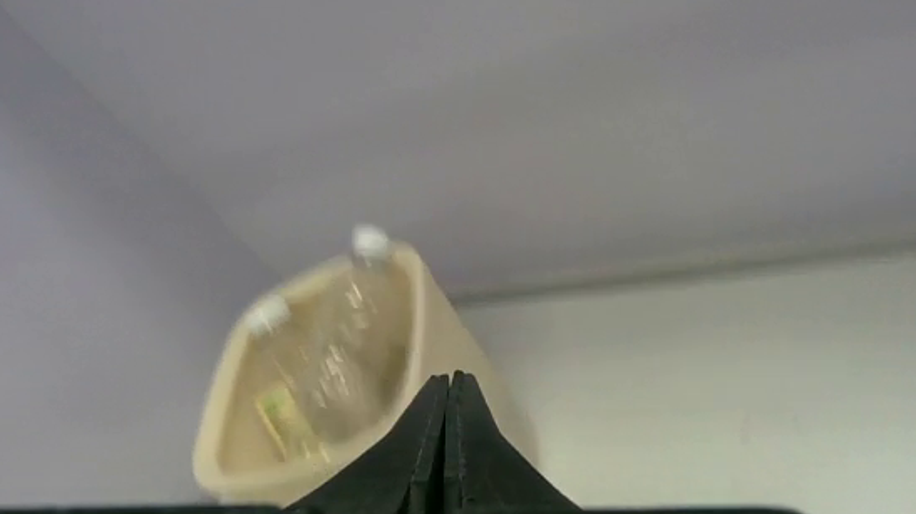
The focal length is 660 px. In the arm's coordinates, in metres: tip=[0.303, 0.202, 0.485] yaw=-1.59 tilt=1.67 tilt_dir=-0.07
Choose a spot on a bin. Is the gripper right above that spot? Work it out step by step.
Bin: pixel (240, 467)
Where the gripper would land: below the image
Error right in the image ≈ -0.296 m
Error up in the image ≈ 0.181 m
Image right, in the arm's axes = (cos(yaw), sin(yaw)) = (cos(-1.59), sin(-1.59)) = (-0.019, -1.000)
Image up, in the arm's axes = (-sin(yaw), cos(yaw)) = (1.000, -0.019)
Move = error right × image right + error up × image up = -0.296 × (-0.019, -1.000) + 0.181 × (1.000, -0.019) = (0.187, 0.293) m
New position = tip + move = (0.303, 0.202) + (0.187, 0.293) = (0.490, 0.495) m
Distance to move = √(0.187² + 0.293²) = 0.348 m
Lined up (within 0.02 m)? 0.348 ≥ 0.02, so no
